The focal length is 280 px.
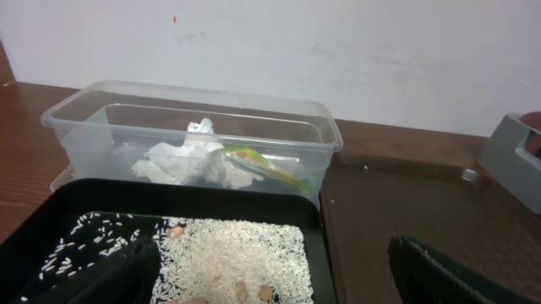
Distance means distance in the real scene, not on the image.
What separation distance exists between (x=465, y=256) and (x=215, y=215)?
29.7cm

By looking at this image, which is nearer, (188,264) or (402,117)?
(188,264)

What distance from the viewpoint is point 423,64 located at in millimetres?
565

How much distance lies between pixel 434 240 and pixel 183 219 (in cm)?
30.2

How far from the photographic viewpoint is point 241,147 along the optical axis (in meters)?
0.289

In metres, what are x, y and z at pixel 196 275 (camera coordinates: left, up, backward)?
(0.071, -0.115, -0.256)

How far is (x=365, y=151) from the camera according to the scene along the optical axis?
51.5 centimetres

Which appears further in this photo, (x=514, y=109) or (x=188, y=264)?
(x=514, y=109)

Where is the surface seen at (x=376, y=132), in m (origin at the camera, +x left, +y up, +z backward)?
(-0.225, 0.044, -0.594)

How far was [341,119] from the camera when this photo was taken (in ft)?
2.061

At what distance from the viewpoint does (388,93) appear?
0.596 m

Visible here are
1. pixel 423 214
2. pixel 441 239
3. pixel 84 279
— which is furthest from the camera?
pixel 423 214

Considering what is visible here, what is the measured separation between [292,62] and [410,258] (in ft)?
1.743

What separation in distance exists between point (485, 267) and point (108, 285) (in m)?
0.383

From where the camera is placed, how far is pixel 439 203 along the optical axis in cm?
40.3

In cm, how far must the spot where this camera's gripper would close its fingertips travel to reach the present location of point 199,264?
20.0

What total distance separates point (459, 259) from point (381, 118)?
373 millimetres

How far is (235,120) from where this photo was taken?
418 mm

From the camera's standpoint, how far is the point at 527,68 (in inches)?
22.34

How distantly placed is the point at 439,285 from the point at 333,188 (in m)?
0.337

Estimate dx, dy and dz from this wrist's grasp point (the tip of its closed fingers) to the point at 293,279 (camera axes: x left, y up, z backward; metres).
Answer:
(-0.022, -0.089, -0.171)

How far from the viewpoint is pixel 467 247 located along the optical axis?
33.1 centimetres

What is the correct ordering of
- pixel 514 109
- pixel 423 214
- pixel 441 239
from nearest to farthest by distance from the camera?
1. pixel 441 239
2. pixel 423 214
3. pixel 514 109

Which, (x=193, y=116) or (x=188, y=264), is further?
(x=193, y=116)

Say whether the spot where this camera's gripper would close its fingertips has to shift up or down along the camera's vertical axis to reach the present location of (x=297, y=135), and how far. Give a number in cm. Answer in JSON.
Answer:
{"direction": "up", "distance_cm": 5.9}

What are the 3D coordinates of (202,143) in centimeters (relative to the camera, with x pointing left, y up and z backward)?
(7.3, 0.9, -28.8)

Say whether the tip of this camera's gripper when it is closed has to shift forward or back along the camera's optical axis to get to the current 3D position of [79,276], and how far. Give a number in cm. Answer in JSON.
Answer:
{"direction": "back", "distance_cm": 2.9}
